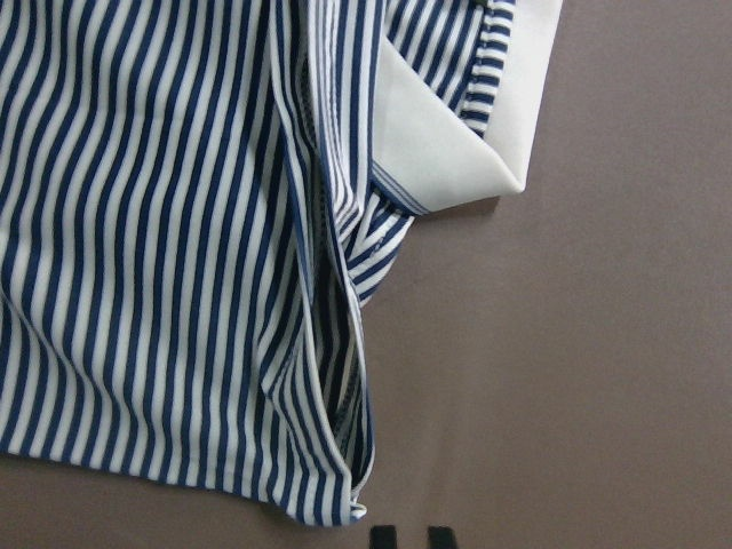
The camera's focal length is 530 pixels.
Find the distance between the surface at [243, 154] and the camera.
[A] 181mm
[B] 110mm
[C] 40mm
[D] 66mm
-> A
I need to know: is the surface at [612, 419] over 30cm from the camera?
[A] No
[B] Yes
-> A
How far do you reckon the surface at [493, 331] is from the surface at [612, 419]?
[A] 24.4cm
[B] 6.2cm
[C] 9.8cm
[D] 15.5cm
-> B
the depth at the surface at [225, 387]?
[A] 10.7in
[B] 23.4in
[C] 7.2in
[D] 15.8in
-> C
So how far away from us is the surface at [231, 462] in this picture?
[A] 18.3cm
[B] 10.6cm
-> A
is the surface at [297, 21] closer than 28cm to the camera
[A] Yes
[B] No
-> A
